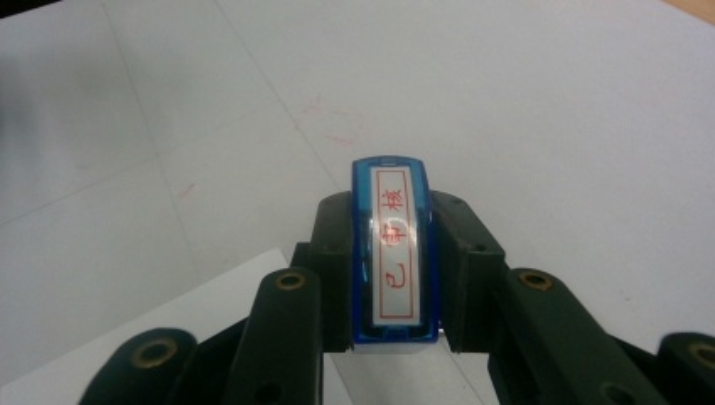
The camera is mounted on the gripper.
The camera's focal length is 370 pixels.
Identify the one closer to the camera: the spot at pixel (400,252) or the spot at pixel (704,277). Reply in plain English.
When the spot at pixel (400,252) and the spot at pixel (704,277) are compared by distance to the camera, the closer is the spot at pixel (400,252).
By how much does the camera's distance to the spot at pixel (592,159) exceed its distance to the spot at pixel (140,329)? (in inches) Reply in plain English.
Depth-wise, the spot at pixel (592,159) exceeds the spot at pixel (140,329) by 1.2 inches.
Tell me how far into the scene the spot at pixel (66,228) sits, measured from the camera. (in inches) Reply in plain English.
Looking through the camera, the spot at pixel (66,228) is about 8.8 inches away.
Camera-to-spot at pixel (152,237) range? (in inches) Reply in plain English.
Along the camera's viewing axis, the spot at pixel (152,237) is 8.4 inches out.
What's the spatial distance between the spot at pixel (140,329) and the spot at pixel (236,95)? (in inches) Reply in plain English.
As the crow flies, the spot at pixel (140,329) to the spot at pixel (236,95) is 6.6 inches.
